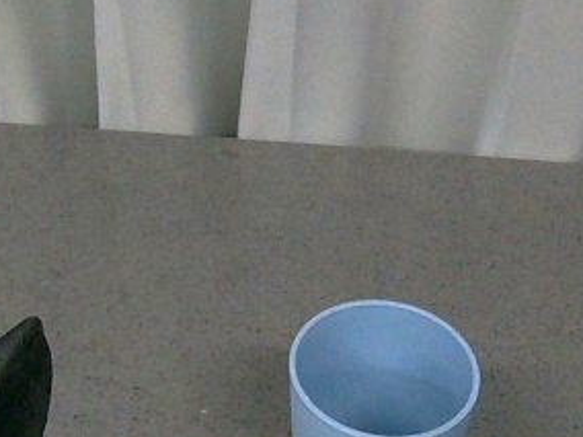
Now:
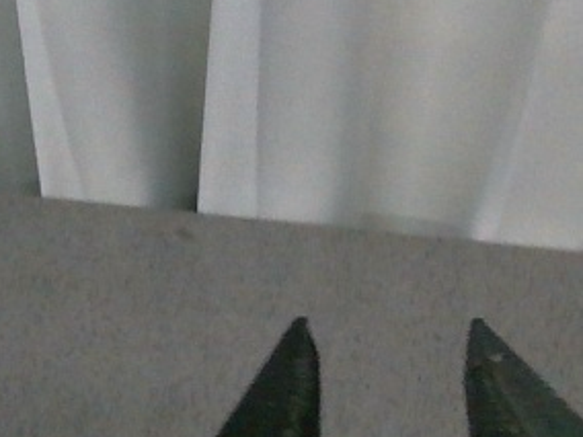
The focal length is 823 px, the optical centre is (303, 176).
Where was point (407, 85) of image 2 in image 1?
[418, 18]
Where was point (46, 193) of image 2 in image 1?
[104, 126]
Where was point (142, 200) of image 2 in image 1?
[190, 128]
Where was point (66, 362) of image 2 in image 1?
[140, 243]
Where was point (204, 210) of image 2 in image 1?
[243, 136]
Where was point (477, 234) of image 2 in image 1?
[480, 150]
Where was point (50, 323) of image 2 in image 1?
[122, 217]
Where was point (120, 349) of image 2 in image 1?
[184, 234]
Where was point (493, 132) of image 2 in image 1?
[492, 57]
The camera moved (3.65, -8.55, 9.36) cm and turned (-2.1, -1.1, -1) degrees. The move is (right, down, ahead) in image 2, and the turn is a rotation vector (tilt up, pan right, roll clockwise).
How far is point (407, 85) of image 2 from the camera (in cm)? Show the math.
Match in image 1: (418, 18)
Lens distortion: small
Without the rotation = (418, 18) rotated by (2.1, 1.1, 1) degrees = (438, -12)
Shift in y = -12 - 85 = -97 px
Pixels from centre = -12 - 176 = -188 px
Depth = (focal length × move down - pixels from centre × move ahead) / shift = (823 × (-8.55) - (-188) × 9.36) / (-97) = (-7036.65 - (-1759.68)) / (-97) = -5276.97 / (-97) = 54.4 cm
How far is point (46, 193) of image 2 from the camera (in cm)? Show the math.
Match in image 1: (104, 126)
Lens distortion: small
Without the rotation = (104, 126) rotated by (2.1, 1.1, 1) degrees = (121, 93)
Shift in y = 93 - 193 = -100 px
Pixels from centre = 93 - 176 = -83 px
Depth = (focal length × move down - pixels from centre × move ahead) / shift = (823 × (-8.55) - (-83) × 9.36) / (-100) = (-7036.65 - (-776.88)) / (-100) = -6259.77 / (-100) = 62.6 cm
